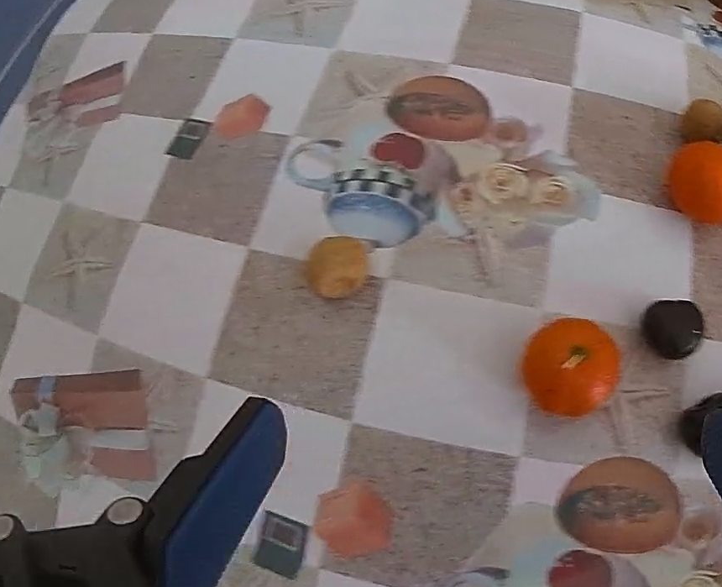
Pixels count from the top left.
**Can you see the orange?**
Yes.

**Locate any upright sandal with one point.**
Upright sandal not visible.

